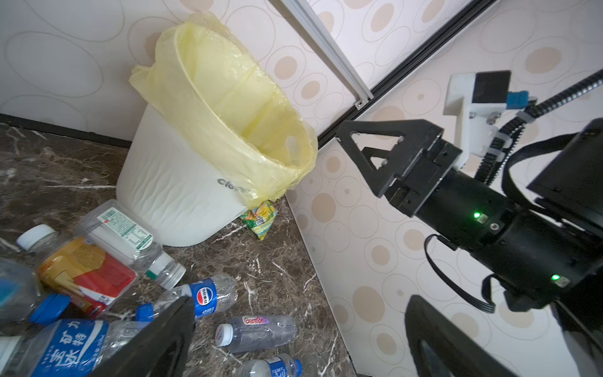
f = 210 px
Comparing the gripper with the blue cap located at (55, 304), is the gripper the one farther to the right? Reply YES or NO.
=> YES
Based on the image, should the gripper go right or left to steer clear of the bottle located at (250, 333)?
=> right
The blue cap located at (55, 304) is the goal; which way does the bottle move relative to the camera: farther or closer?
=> closer
